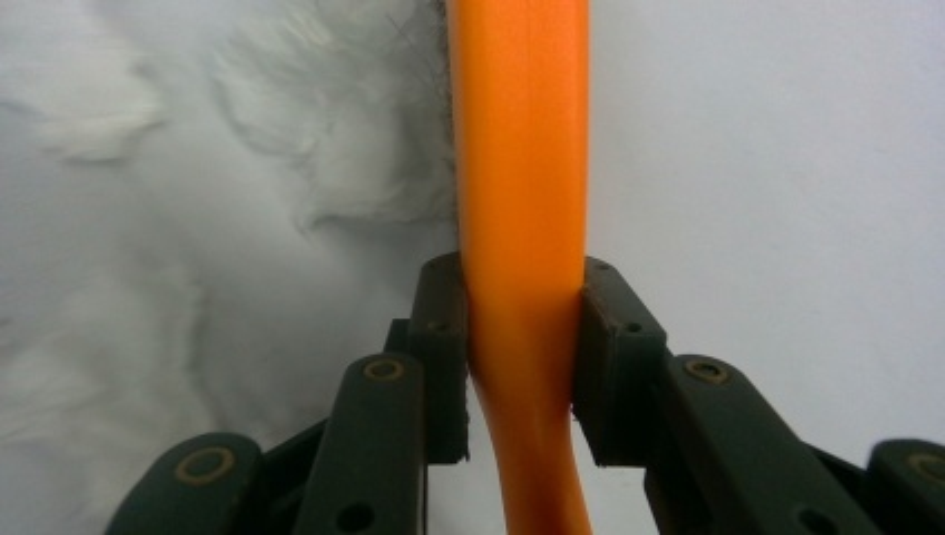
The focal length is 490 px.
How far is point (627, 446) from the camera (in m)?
0.079
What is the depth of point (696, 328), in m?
0.179
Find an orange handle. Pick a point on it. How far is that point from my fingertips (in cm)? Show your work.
Where the fingertips would meet: at (509, 295), depth: about 11.2 cm
Orange handle: at (515, 39), depth: about 7.9 cm
Forward = object depth - fingertip depth = 7.9 - 11.2 = -3.3 cm
Right of the fingertips: about -0.2 cm
Down from the fingertips: about -4.4 cm
Total distance = sqrt(forward^2 + right^2 + down^2) = sqrt((-3.3)^2 + (-0.2)^2 + (-4.4)^2) = 5.5 cm
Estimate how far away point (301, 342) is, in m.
0.142
